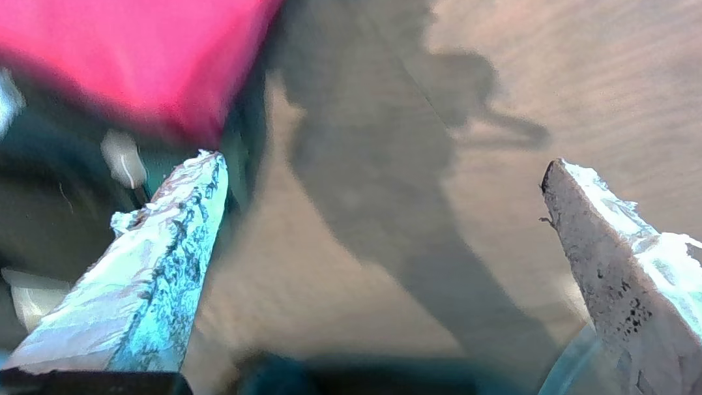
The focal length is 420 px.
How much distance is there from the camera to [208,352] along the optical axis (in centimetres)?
53.4

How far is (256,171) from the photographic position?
1.131 ft

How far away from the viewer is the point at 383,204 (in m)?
0.366

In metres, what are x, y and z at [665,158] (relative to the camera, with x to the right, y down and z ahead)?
(0.250, -0.031, 0.329)

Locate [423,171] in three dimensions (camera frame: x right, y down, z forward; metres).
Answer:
(0.059, -0.021, 0.342)

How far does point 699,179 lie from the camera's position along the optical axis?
343 millimetres

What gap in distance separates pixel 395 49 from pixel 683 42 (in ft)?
0.609

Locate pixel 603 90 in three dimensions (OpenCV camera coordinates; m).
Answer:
(0.177, -0.075, 0.291)

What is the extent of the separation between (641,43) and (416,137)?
15.7 cm

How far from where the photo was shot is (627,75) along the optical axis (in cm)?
28.4

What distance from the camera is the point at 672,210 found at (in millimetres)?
365

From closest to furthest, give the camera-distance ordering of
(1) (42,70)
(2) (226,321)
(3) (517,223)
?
(1) (42,70) < (3) (517,223) < (2) (226,321)

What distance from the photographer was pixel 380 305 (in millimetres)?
464

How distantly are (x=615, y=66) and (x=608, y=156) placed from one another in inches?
3.04

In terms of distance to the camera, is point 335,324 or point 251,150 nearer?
point 251,150

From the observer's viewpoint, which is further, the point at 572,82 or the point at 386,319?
the point at 386,319

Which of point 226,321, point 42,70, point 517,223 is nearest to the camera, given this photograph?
point 42,70

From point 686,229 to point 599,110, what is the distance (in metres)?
0.177

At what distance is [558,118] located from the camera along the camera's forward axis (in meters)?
0.307

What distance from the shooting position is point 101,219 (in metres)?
0.378

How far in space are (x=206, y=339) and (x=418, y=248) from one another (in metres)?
0.295

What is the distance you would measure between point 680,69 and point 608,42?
0.193 ft
